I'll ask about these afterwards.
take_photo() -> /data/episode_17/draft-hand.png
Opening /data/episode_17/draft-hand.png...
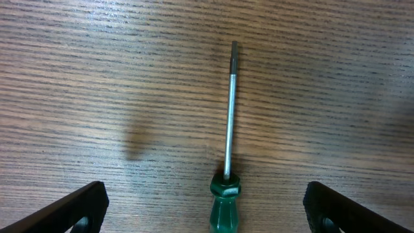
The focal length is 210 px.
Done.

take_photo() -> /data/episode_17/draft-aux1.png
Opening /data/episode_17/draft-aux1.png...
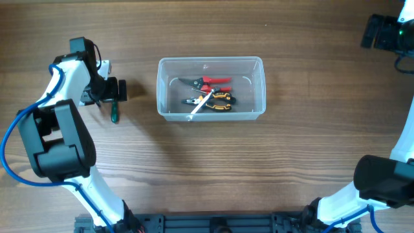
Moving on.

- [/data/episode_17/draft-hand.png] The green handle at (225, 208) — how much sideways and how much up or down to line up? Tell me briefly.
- That's 1.0cm right and 1.7cm down.
